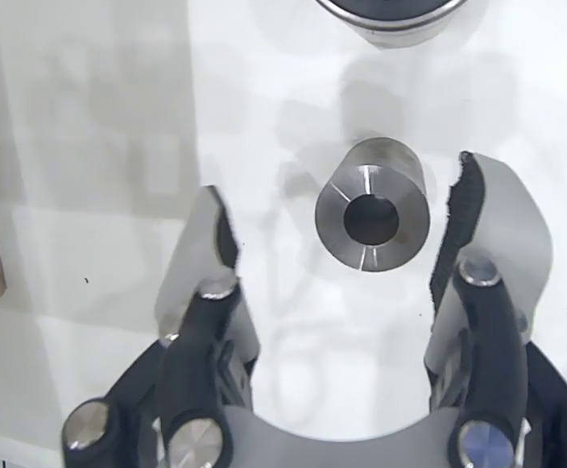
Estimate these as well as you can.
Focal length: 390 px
Going straight from pixel (229,138) to the small steel sleeve located at (371,214) covers 3.4 inches.
Along the camera's viewing axis, the small steel sleeve located at (371,214) is 4.9 inches out.
When pixel (515,311) and pixel (373,399) are compared by camera distance, the farther is pixel (373,399).
The range from the camera to pixel (190,31) is 6.5 inches.
As the crow flies, pixel (107,121) to pixel (19,98) is 2.0 inches.
Going straight from pixel (190,31) to pixel (373,399) covers 8.1 inches.
